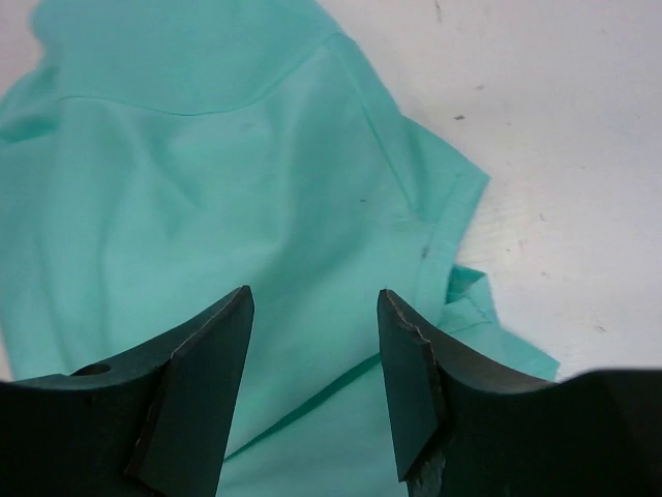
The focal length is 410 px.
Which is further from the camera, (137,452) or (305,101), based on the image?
(305,101)

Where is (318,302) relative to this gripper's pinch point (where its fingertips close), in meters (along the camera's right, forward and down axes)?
(0.000, 0.058, 0.008)

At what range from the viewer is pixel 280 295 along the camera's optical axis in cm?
20.6

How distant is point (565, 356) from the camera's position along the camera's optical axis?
0.21 meters

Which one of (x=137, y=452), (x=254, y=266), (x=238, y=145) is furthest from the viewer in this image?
(x=238, y=145)

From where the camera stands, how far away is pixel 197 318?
11.2 centimetres

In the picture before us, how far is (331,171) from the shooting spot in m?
0.22

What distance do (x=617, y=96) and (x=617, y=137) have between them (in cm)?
2.3

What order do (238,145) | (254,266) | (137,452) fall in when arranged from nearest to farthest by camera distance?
1. (137,452)
2. (254,266)
3. (238,145)

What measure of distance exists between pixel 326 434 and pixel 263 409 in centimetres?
3.3

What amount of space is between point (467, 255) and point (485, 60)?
0.12 meters

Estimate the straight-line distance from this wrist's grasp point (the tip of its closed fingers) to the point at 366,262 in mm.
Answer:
70

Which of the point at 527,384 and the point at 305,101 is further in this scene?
the point at 305,101

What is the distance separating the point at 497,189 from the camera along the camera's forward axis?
0.23 meters

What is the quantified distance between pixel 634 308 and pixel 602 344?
2.5 centimetres

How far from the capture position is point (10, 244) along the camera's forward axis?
247 millimetres

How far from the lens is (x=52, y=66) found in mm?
259

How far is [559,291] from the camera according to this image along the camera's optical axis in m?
0.22

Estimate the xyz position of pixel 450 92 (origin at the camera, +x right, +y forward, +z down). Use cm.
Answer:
(7.1, 24.0, -9.7)

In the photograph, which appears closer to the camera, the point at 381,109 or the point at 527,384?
the point at 527,384

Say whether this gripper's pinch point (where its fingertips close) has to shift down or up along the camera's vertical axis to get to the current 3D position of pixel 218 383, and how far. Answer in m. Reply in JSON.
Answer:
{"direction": "down", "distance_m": 0.017}

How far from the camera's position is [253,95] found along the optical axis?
23.5 centimetres

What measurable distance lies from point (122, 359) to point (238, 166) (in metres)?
0.16

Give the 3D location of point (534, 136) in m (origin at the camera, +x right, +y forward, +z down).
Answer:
(0.116, 0.230, -0.068)

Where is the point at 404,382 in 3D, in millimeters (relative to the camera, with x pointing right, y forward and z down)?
(18, 100, 32)

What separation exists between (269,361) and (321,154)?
0.368 ft

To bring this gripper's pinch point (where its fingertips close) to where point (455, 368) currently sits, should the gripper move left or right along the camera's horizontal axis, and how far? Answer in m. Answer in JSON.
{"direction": "right", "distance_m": 0.031}
